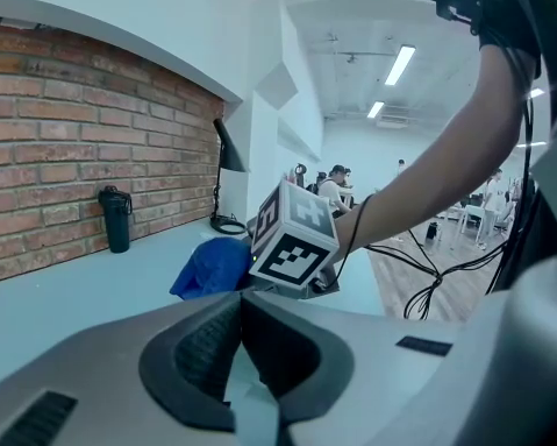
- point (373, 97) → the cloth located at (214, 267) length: 587.8 centimeters
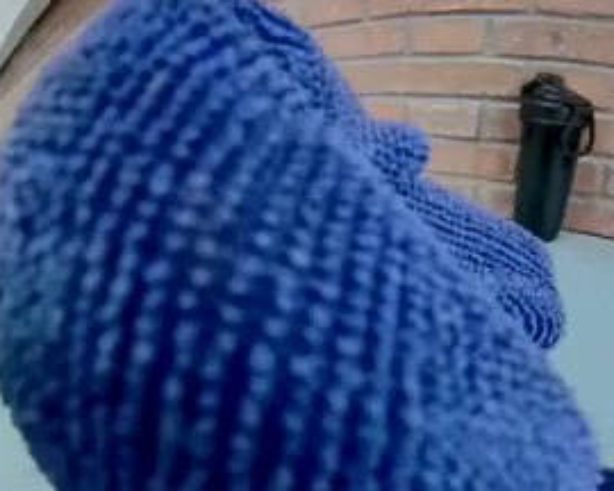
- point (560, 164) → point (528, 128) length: 6.0 centimeters
